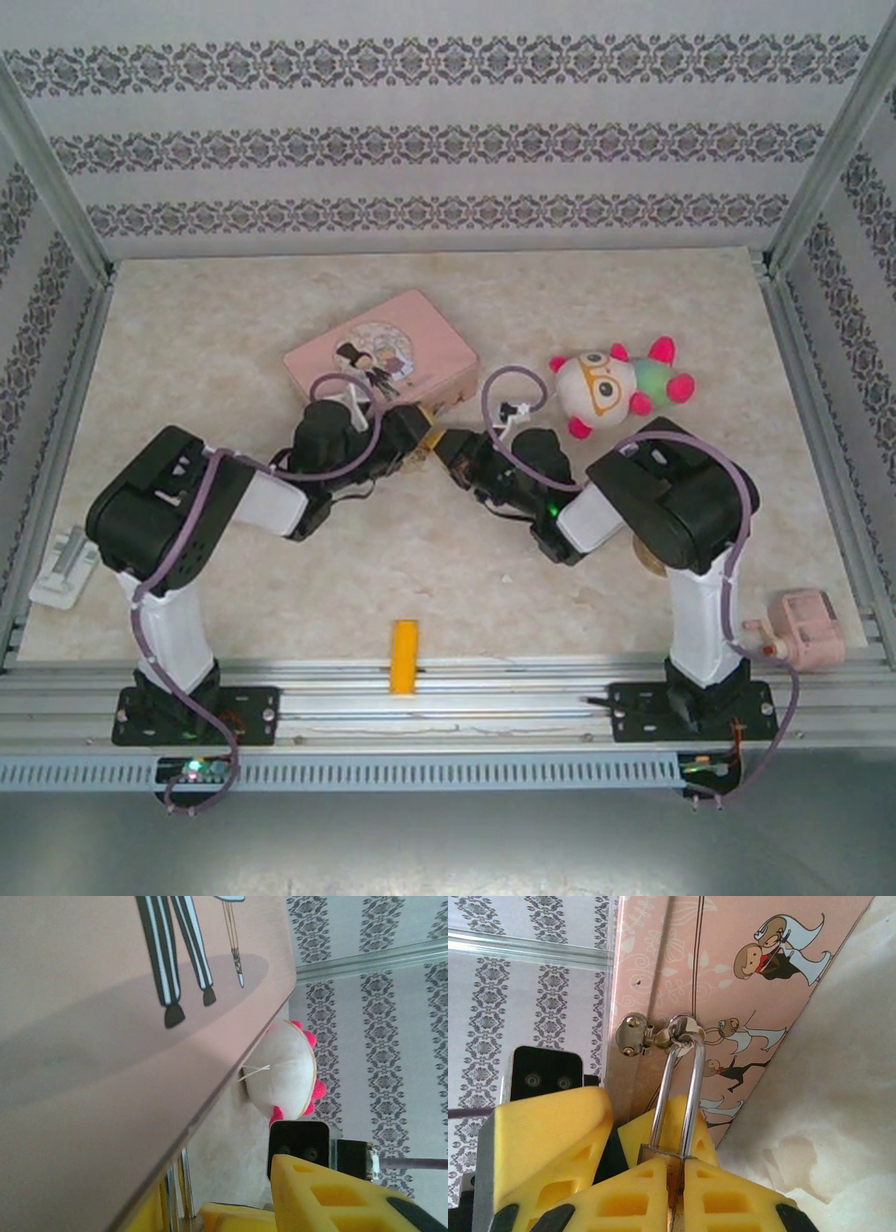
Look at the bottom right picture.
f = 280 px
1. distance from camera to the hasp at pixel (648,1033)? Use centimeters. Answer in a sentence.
Measured from the camera, the hasp at pixel (648,1033) is 11.8 cm away.
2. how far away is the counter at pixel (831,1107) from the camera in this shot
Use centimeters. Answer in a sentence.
Relative to the camera, the counter at pixel (831,1107) sits at a depth of 11.1 cm.
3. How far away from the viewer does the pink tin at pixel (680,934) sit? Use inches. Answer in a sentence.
The camera sees the pink tin at pixel (680,934) at a depth of 3.8 in.
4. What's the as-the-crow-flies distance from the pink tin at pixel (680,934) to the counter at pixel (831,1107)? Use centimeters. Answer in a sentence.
The estimated distance from the counter at pixel (831,1107) to the pink tin at pixel (680,934) is 8.7 cm.
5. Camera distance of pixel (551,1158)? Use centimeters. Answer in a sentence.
Relative to the camera, pixel (551,1158) sits at a depth of 7.7 cm.
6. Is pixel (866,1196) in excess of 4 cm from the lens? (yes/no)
yes
